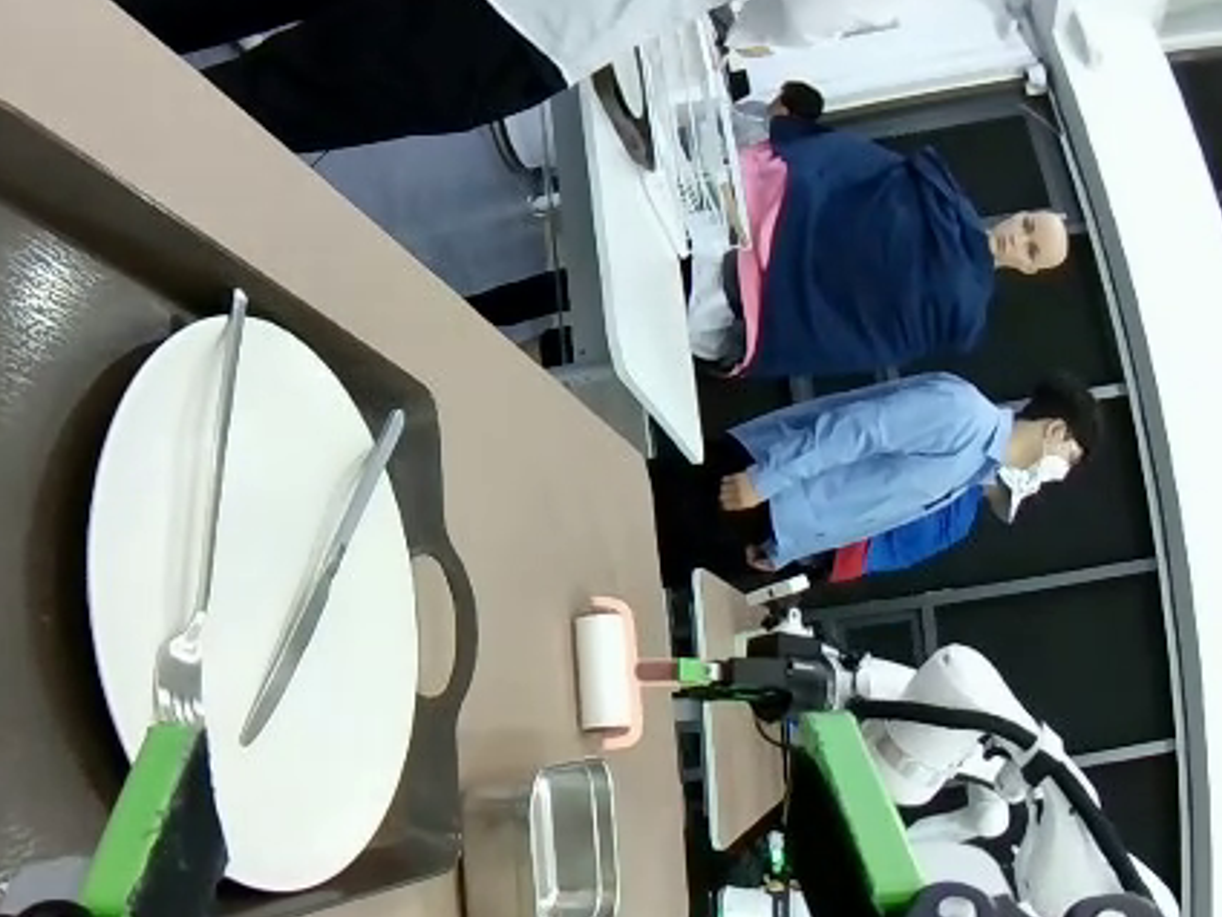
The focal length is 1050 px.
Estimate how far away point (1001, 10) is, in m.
3.953
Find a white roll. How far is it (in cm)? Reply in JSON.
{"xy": [603, 676], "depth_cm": 90.6}
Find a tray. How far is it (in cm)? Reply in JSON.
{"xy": [47, 278], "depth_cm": 37.2}
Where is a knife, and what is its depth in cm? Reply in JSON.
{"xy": [309, 609], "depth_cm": 48.5}
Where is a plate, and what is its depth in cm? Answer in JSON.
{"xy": [304, 797], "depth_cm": 45.1}
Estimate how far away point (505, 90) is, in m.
1.161
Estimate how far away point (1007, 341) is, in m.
4.186
